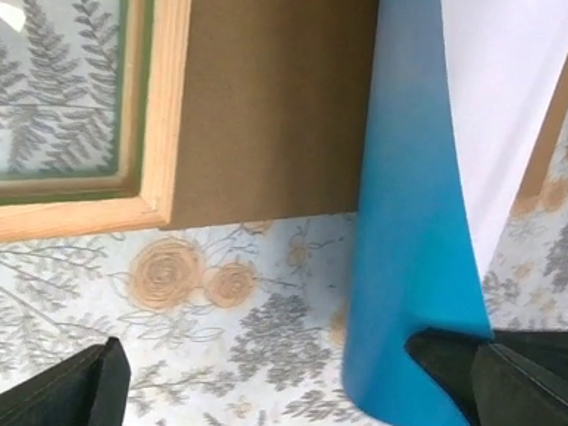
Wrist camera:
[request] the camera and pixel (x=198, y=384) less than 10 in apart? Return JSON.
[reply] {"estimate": false}
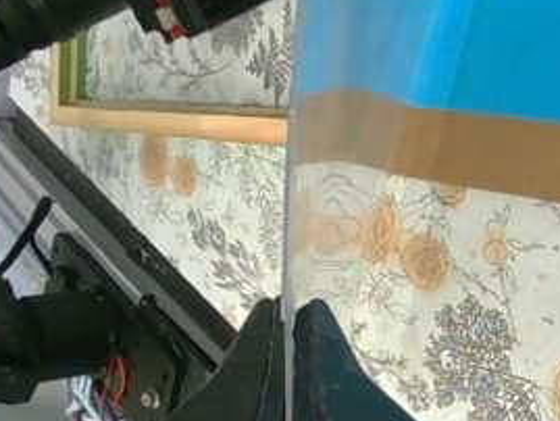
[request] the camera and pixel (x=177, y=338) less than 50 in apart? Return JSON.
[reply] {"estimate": true}
